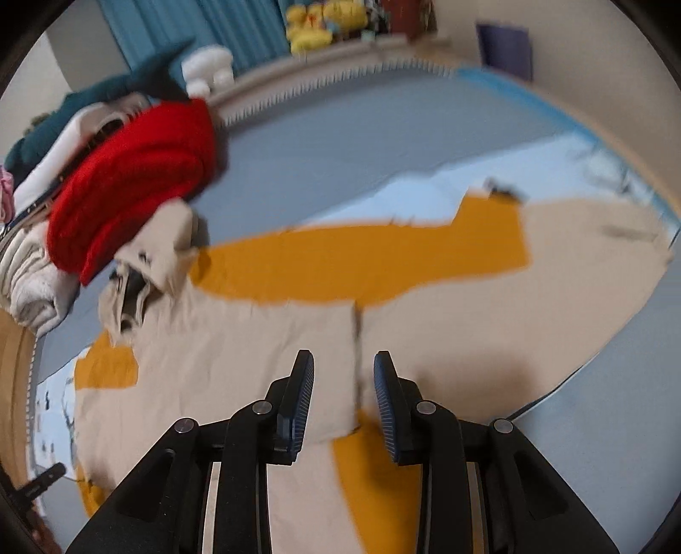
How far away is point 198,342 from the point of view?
0.274m

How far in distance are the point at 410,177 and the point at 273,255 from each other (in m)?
0.218

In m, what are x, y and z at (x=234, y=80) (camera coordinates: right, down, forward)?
(-0.410, -0.794, 0.701)

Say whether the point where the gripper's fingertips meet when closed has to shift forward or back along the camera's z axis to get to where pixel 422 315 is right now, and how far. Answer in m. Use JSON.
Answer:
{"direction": "forward", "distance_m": 0.077}

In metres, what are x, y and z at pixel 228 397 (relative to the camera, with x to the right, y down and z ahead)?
(-0.115, 0.109, 0.231)

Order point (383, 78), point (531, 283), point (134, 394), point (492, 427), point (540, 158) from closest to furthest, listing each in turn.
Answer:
point (492, 427), point (531, 283), point (134, 394), point (540, 158), point (383, 78)

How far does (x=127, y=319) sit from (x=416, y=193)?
47.1 cm

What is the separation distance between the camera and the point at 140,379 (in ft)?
0.860

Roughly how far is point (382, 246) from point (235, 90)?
0.920m

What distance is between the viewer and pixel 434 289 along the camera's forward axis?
214 mm

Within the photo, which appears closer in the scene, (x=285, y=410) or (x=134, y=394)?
(x=285, y=410)

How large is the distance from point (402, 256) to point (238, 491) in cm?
24.3

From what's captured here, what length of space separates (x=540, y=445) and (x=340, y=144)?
0.531 metres

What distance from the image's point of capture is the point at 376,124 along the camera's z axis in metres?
0.461

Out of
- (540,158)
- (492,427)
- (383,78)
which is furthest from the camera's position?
(383,78)

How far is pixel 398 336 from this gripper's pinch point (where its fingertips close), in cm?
9.0

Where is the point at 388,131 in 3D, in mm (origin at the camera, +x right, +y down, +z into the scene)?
(89, -304, 434)

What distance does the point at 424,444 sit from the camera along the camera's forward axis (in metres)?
0.066

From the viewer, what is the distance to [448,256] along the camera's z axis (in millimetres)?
231

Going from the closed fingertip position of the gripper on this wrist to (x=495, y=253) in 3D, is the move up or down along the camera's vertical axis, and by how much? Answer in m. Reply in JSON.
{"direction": "up", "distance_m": 0.071}

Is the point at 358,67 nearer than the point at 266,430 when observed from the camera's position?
No

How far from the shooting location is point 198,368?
257 millimetres

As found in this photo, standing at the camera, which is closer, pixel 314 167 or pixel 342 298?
pixel 342 298

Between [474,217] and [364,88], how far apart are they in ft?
2.204

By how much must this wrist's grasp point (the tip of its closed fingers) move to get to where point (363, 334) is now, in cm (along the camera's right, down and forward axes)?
(1.7, 0.3, 9.9)

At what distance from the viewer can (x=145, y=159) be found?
0.372 meters

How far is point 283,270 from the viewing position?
29.3 cm
